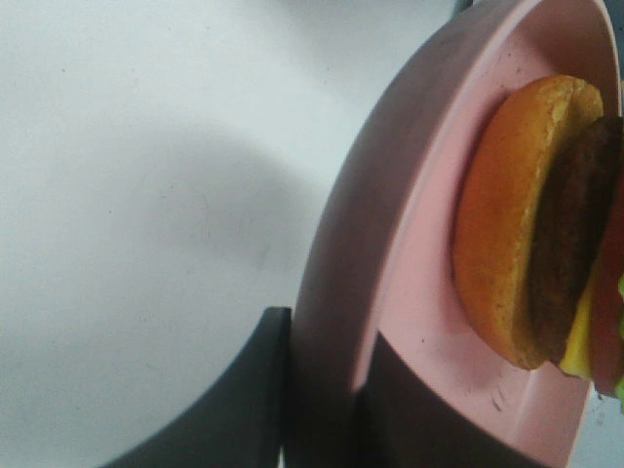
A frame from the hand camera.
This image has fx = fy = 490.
Q1. the spot at (17, 294) further than 40 cm from cam
A1. No

Q2. I'm trying to tell which is farther from the camera, the spot at (161, 287) or the spot at (351, 15).
A2. spot at (351, 15)

Q3. Estimate the camera's range to the spot at (285, 380). Answer in centimetres. Digits only.
A3. 9.2

Q4. what is distance of the spot at (397, 435) to the camera
Answer in centimetres. Digits only.
A4. 6.6

Q5. how far away is the spot at (122, 432) from the spot at (397, 435)
Answer in centimetres. Digits only.
A5. 27.4

